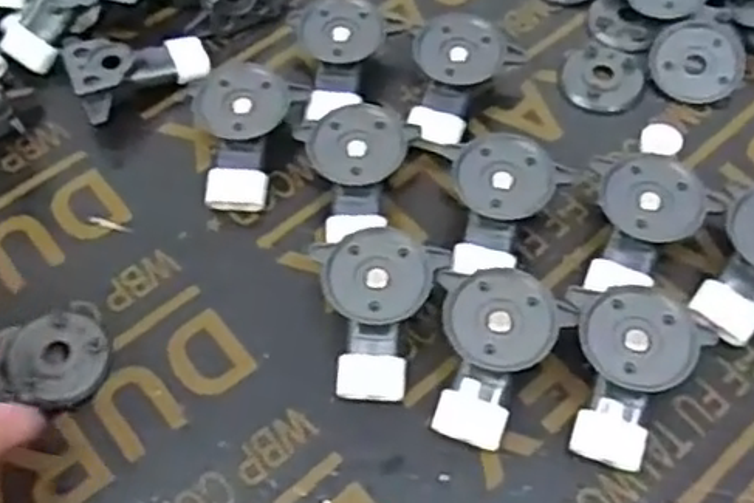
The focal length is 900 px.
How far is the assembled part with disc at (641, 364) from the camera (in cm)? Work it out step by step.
Edge pixels: (666, 293), (571, 452)
Real size ≈ 7.2 cm
Size in pixels = sqrt((666 - 571)^2 + (452 - 293)^2) = 185 px
Depth = focal length * real size / size in pixels = 900 * 7.2 / 185 = 35.0 cm
